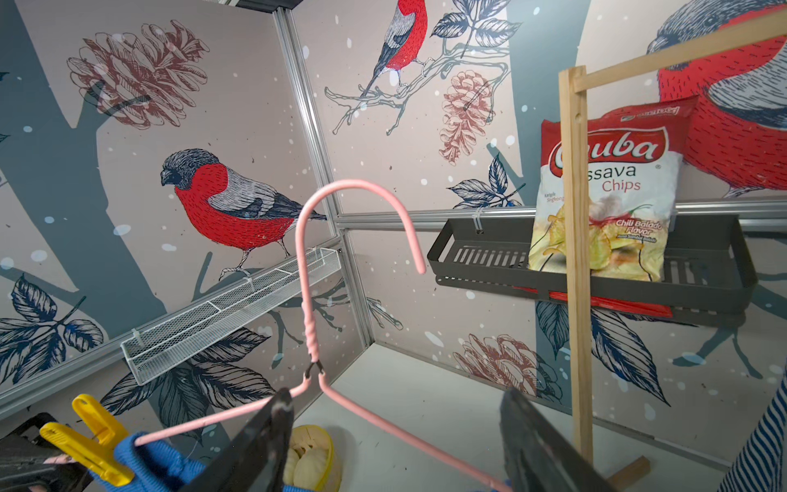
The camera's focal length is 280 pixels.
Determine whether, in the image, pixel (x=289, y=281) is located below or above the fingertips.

above

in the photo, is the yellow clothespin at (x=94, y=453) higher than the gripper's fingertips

no

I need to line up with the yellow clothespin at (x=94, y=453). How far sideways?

left by 6.8 inches

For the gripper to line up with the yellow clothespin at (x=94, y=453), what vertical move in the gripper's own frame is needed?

down by 3.3 inches

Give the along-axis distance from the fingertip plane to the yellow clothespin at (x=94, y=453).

1.1 inches

